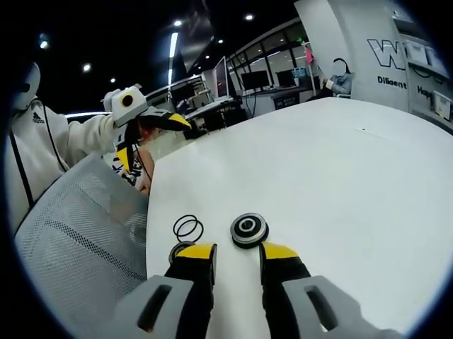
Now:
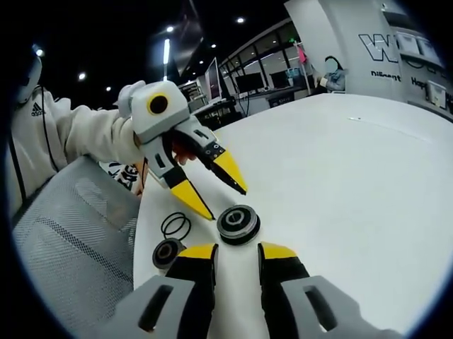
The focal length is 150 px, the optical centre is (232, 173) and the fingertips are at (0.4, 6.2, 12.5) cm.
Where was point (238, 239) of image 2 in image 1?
[249, 244]
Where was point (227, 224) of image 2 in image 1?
[240, 230]
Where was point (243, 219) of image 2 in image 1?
[254, 226]
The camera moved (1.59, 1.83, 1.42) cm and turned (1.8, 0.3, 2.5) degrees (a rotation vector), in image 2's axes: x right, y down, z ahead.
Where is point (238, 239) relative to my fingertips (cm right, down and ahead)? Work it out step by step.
Match in image 1: (249, 244)
Lens distortion: too large to triangulate
Estimated depth ≈ 13.2 cm
Right of the camera ≈ 0.5 cm
Down from the camera ≈ 6.2 cm
Offset = (right, down, depth) − fingertips = (0.5, 6.2, 13.2) − (0.4, 6.2, 12.5) = (0.1, 0.0, 0.7) cm
Between the fingers? maybe
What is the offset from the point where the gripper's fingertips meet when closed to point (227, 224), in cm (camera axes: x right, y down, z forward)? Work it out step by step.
Match in image 1: (240, 230)
Lens distortion: small
With the camera's turn undone = (240, 230) rotated by (-1.8, -0.3, -2.5) degrees = (242, 235)
Parallax in x = 242 − 227 = 15 px
Pixels from centre = 242 − 232 = 10 px
Depth = (focal length × move right − pixels from centre × move ahead) / parallax = (150 × 1.59 − 10 × 1.42) / 15 = (238.5 − 14.2) / 15 = 224.3 / 15 = 15.0 cm
Right of the camera ≈ -0.5 cm
Down from the camera ≈ 5.3 cm
Offset = (right, down, depth) − fingertips = (-0.5, 5.3, 15.0) − (0.4, 6.2, 12.5) = (-0.9, -0.9, 2.5) cm
Between the fingers? no
